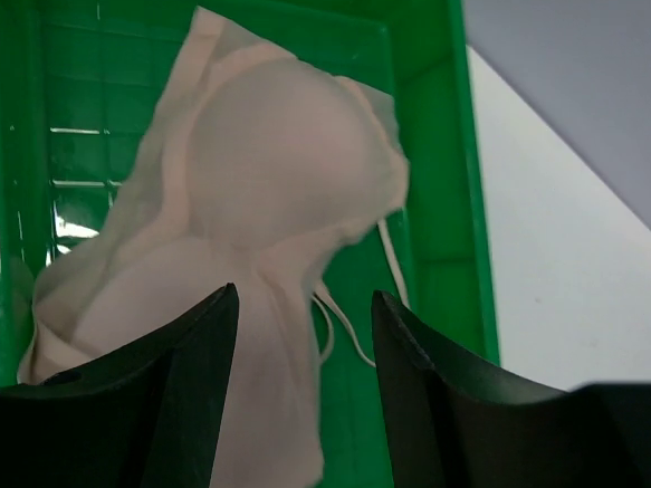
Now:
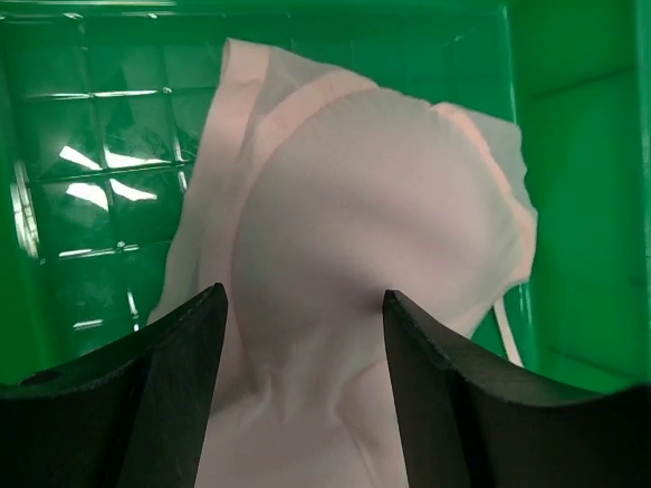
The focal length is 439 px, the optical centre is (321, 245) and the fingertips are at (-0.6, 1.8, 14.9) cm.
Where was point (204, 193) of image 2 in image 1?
[170, 107]
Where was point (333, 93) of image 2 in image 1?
[266, 56]
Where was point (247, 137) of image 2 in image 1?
[204, 73]
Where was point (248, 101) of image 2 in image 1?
[207, 49]
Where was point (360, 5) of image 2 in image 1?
[288, 7]
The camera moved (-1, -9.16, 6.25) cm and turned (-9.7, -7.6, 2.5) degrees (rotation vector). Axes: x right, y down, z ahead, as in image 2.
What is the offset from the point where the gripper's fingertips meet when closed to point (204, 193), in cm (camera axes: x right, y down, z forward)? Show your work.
In image 1: (170, 107)
Lens distortion: small
With the camera's turn undone = (170, 107) rotated by (9.7, 7.6, -2.5) degrees = (217, 33)
Parallax in y = 33 - 193 = -160 px
Pixels from centre = 33 - 245 = -212 px
Depth = (focal length × move down - pixels from centre × move ahead) / parallax = (439 × (-9.16) - (-212) × 6.25) / (-160) = (-4021.24 - (-1325)) / (-160) = -2696.24 / (-160) = 16.9 cm
Right of the camera = (x - centre x) × depth / focal length = (204 - 321) × 16.9 / 439 = -4.5 cm
Down from the camera = (y - centre y) × depth / focal length = (193 - 245) × 16.9 / 439 = -2.0 cm
Offset = (right, down, depth) - fingertips = (-4.5, -2.0, 16.9) - (-0.6, 1.8, 14.9) = (-3.9, -3.8, 2.0) cm
Would the fingertips close on that exact spot? no
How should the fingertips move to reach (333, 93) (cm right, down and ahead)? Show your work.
In image 1: (266, 56)
Lens distortion: small
With the camera's turn undone = (266, 56) rotated by (9.7, 7.6, -2.5) degrees = (312, -36)
Parallax in y = -36 - 93 = -129 px
Pixels from centre = -36 - 245 = -281 px
Depth = (focal length × move down - pixels from centre × move ahead) / parallax = (439 × (-9.16) - (-281) × 6.25) / (-129) = (-4021.24 - (-1756.25)) / (-129) = -2264.99 / (-129) = 17.6 cm
Right of the camera = (x - centre x) × depth / focal length = (333 - 321) × 17.6 / 439 = 0.5 cm
Down from the camera = (y - centre y) × depth / focal length = (93 - 245) × 17.6 / 439 = -6.1 cm
Offset = (right, down, depth) - fingertips = (0.5, -6.1, 17.6) - (-0.6, 1.8, 14.9) = (1.1, -7.9, 2.7) cm
Would the fingertips close on that exact spot? no
